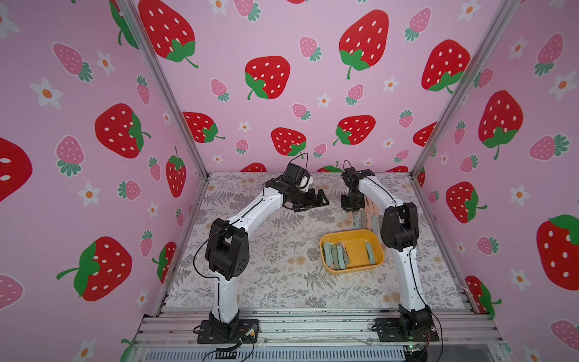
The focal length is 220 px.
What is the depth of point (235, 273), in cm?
52.4
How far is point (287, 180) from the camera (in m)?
0.72
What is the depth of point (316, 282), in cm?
86.2
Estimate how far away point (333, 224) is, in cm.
103.2
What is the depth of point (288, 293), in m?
0.84
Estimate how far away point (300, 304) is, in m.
0.81
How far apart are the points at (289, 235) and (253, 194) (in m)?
0.31
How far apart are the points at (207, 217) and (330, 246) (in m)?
0.60
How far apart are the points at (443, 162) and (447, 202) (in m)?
0.19
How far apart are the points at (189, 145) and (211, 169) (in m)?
0.19
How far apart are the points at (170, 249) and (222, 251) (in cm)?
56.0
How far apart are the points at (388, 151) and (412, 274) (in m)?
0.71
